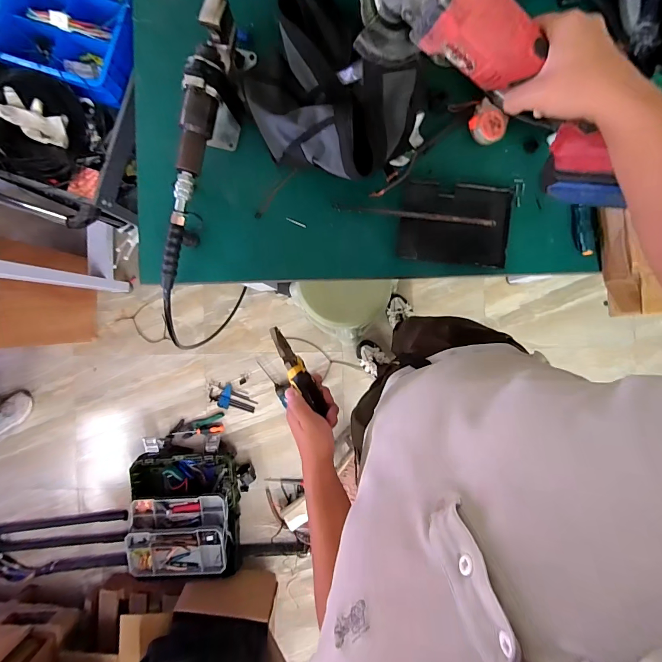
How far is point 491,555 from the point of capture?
0.699 feet

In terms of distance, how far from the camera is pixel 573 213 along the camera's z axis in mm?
650

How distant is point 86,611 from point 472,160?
206.8cm

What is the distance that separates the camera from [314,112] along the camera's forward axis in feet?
1.835

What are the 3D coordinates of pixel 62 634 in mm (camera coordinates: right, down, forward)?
(-1019, 1149, 1337)

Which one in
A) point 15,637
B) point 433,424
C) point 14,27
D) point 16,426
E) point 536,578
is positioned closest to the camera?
point 536,578

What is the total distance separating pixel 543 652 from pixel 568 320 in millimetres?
1539

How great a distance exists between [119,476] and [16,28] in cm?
160.7

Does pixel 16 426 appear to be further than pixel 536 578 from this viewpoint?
Yes

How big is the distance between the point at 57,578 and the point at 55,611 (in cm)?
16.6

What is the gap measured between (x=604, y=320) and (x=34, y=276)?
80.86 inches

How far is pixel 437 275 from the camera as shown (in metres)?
0.665

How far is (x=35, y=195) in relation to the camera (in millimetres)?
902

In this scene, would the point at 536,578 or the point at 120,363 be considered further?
the point at 120,363

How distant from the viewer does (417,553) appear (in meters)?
0.245

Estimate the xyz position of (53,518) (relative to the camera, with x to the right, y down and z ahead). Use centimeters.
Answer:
(-125.8, 84.7, 158.9)

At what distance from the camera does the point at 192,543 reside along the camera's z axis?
135.4cm

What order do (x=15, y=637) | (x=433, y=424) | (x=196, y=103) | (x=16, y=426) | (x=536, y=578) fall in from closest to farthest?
(x=536, y=578), (x=433, y=424), (x=196, y=103), (x=15, y=637), (x=16, y=426)

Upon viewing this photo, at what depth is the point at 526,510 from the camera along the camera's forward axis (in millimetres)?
216

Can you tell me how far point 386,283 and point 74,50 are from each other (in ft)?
3.191

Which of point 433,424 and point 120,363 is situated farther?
point 120,363

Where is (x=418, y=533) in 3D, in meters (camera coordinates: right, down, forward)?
(0.063, 0.147, 0.257)

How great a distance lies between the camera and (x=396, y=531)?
27.1 cm
